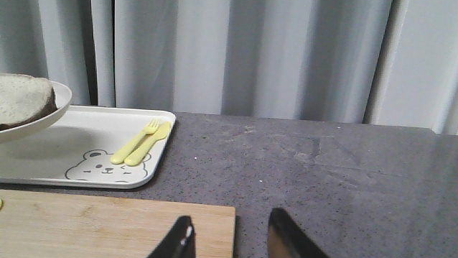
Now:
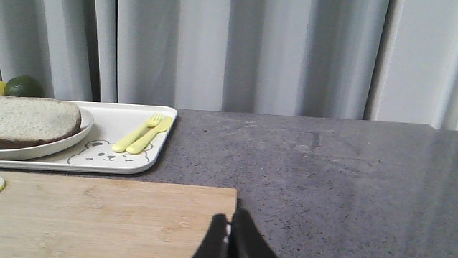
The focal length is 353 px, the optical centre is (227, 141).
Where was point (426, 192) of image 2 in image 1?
[426, 207]
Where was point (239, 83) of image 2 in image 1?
[238, 85]
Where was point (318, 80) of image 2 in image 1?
[318, 83]
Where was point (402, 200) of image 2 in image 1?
[401, 216]
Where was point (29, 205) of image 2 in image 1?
[27, 228]
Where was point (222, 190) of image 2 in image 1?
[220, 208]
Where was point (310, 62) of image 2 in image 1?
[311, 65]
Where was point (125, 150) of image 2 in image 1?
[123, 161]
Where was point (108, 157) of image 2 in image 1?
[106, 170]
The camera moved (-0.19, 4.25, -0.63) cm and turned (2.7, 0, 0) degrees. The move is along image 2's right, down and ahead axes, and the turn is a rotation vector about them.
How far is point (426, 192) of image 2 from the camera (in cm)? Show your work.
Same point in image 1: (426, 207)
Lens distortion: small
Corrected for the turn = (426, 207) rotated by (-2.7, 0, 0) degrees = (428, 224)
Shift in y = 224 - 192 = 32 px
Pixels from centre = 224 - 141 = 83 px
Depth = (focal length × move down - pixels from centre × move ahead) / shift = (353 × 4.25 - 83 × (-0.63)) / 32 = (1500.25 - (-52.29)) / 32 = 1552.54 / 32 = 48.5 cm
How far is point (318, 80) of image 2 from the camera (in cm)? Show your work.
Same point in image 1: (318, 83)
Lens distortion: small
Corrected for the turn = (318, 83) rotated by (-2.7, 0, 0) degrees = (317, 100)
Shift in y = 100 - 80 = 20 px
Pixels from centre = 100 - 141 = -41 px
Depth = (focal length × move down - pixels from centre × move ahead) / shift = (353 × 4.25 - (-41) × (-0.63)) / 20 = (1500.25 - 25.83) / 20 = 1474.42 / 20 = 73.7 cm
